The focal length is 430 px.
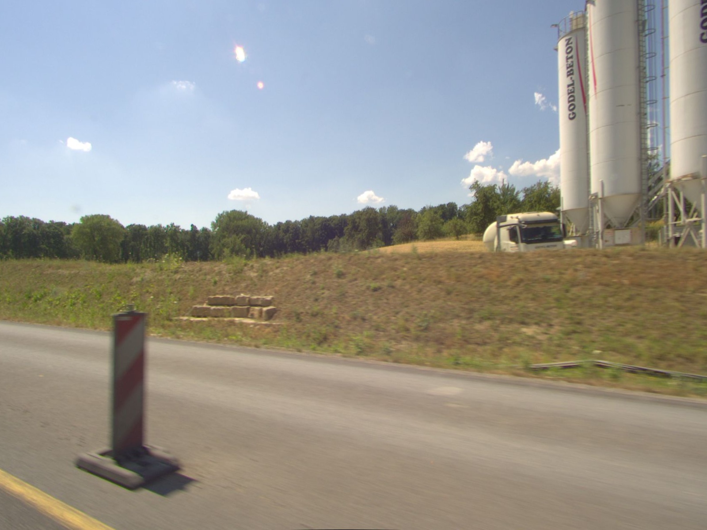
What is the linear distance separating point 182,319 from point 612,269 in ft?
44.3

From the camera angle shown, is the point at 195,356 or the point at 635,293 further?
the point at 635,293

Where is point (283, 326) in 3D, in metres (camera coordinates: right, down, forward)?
(-2.14, 1.80, 13.08)

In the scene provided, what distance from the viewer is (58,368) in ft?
23.2

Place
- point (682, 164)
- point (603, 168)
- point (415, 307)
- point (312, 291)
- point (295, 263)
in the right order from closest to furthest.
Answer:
point (415, 307), point (312, 291), point (295, 263), point (682, 164), point (603, 168)

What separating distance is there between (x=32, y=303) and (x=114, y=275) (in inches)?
175

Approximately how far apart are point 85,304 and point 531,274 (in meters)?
19.0

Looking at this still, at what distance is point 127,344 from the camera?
3.47 m

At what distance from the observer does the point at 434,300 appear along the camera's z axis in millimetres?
12244

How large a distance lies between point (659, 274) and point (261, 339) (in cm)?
1015

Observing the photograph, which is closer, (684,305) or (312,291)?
(684,305)

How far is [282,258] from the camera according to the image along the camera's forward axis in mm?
17991

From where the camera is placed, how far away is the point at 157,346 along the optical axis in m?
9.55

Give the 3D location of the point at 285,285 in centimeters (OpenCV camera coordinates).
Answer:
(-246, 71, 1556)

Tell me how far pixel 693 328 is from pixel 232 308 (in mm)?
13146

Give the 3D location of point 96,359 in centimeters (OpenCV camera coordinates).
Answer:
(-471, 167, 780)

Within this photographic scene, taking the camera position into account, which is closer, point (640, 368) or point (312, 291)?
point (640, 368)

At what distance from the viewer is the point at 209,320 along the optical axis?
14777mm

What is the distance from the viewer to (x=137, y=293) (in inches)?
739

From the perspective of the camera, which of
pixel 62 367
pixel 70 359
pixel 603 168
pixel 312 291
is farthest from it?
pixel 603 168

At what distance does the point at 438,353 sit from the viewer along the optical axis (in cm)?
1016

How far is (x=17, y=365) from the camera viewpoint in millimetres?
7330

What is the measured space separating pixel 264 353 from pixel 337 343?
10.7 ft
